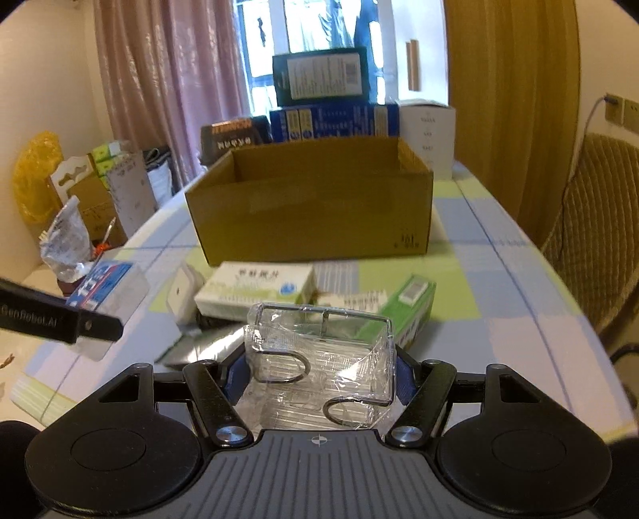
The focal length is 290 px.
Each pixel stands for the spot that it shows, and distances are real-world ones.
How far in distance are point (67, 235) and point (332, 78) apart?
46.47 inches

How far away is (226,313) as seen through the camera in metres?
0.317

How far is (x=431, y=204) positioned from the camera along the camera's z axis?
0.381 m

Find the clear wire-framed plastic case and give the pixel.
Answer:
(320, 359)

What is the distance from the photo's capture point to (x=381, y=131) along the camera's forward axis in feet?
1.955

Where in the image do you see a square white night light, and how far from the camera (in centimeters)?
(182,294), 34.3 centimeters

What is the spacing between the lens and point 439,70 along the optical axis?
0.700 metres

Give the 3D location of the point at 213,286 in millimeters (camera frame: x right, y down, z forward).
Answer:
(-121, 13, 333)

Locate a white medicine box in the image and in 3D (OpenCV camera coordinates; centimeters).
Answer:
(256, 286), at (-6.7, 1.2, 32.3)

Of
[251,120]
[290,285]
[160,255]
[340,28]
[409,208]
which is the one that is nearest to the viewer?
[290,285]

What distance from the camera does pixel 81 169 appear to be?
1190mm

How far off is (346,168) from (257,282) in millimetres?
348

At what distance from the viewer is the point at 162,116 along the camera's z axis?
1453mm

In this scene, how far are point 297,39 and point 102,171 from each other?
146.8cm

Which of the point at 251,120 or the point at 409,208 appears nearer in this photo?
the point at 409,208

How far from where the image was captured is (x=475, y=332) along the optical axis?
304 mm

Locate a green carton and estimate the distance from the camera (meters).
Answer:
[403, 315], 0.263 meters

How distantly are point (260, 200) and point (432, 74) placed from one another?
0.823 metres

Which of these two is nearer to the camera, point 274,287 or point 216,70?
point 274,287

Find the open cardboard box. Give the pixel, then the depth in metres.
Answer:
(316, 216), 0.399 metres

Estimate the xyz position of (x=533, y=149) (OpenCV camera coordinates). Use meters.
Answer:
(0.708, -0.410, 0.717)

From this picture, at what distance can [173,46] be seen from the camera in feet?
3.910
